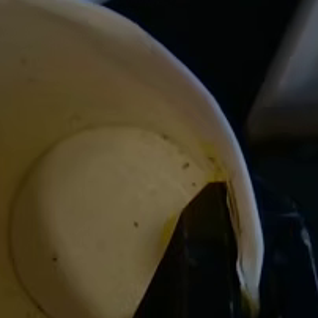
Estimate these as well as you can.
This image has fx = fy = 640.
1. How far from the camera would you say the spot at pixel (172, 139) is?
132 mm
2. What distance is the spot at pixel (292, 259) from the camera at?
77 mm
3. What's the camera depth reading for the spot at pixel (7, 206)?
151 mm
